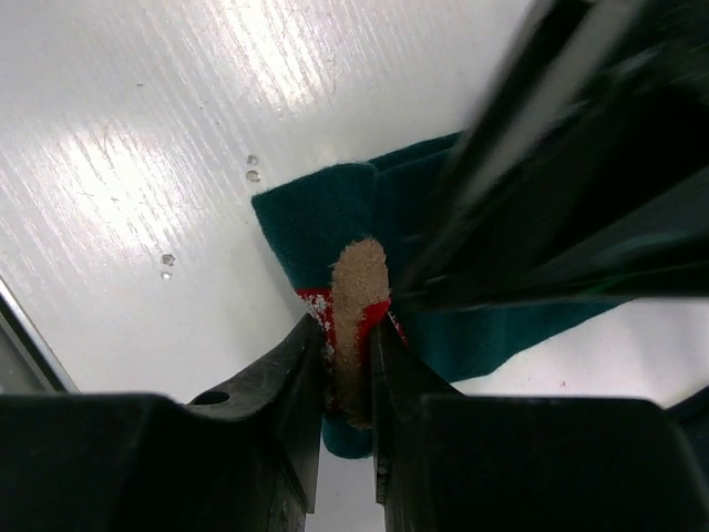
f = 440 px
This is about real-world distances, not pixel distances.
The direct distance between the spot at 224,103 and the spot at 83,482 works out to 13.1 cm.
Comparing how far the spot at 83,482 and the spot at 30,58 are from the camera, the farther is the spot at 30,58.
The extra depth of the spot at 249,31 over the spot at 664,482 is 10.9 cm.
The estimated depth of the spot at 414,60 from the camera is 15.3 cm.
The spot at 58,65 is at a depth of 12.8 cm.
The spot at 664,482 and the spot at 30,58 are 17.1 cm apart.
